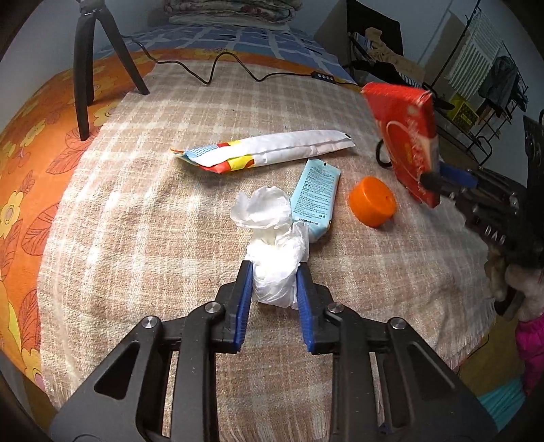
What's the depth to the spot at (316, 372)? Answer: Roughly 4.4 in from the viewpoint.
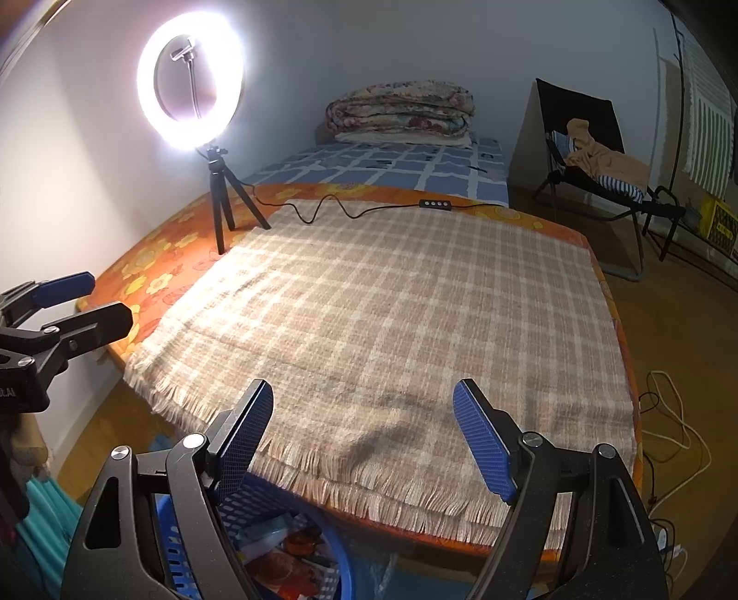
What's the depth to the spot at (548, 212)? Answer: Roughly 49.3 in from the viewpoint.
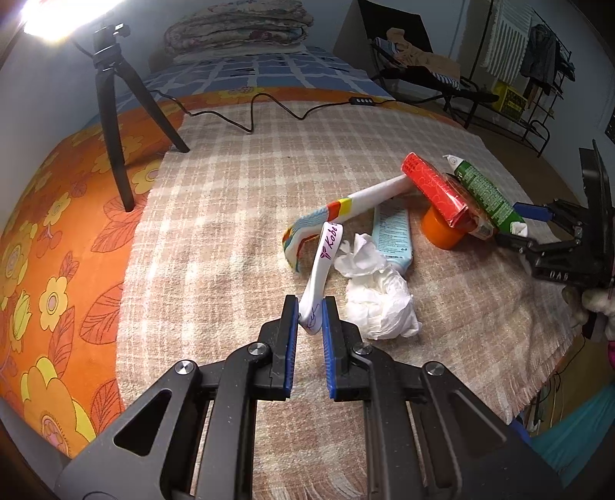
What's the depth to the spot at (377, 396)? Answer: Roughly 2.2 in from the viewpoint.
